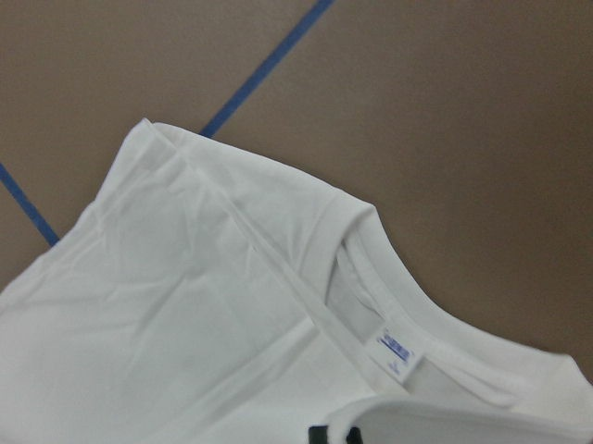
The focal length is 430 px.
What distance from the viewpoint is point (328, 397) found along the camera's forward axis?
27.5cm

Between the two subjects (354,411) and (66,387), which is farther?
(66,387)

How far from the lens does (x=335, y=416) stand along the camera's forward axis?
15.9 cm

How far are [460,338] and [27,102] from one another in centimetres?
39.5

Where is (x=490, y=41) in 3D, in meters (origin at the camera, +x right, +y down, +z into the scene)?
(0.127, -0.119, 0.283)

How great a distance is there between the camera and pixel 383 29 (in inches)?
11.84

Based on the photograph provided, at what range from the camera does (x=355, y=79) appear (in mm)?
301

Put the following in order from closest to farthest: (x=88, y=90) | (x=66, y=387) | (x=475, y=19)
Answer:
(x=475, y=19)
(x=66, y=387)
(x=88, y=90)

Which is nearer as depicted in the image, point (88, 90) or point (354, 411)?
point (354, 411)

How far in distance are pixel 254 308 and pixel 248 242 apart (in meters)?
0.046

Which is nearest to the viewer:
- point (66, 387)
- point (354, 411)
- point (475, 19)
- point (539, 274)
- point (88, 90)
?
point (354, 411)

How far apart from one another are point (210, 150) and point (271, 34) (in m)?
0.098

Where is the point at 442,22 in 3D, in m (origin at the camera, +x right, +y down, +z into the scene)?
(0.099, -0.135, 0.291)

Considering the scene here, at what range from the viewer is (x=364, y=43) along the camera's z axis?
30.3 cm

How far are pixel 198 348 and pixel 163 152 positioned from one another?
150 millimetres

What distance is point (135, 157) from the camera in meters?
0.338

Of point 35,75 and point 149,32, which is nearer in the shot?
point 149,32

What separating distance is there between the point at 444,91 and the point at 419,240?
0.102 meters

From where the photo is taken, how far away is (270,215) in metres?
0.305

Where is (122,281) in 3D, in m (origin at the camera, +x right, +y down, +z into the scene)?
(-0.134, 0.047, 0.328)

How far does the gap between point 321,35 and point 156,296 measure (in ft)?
0.746

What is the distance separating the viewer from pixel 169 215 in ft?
1.063

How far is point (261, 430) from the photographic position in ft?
0.929
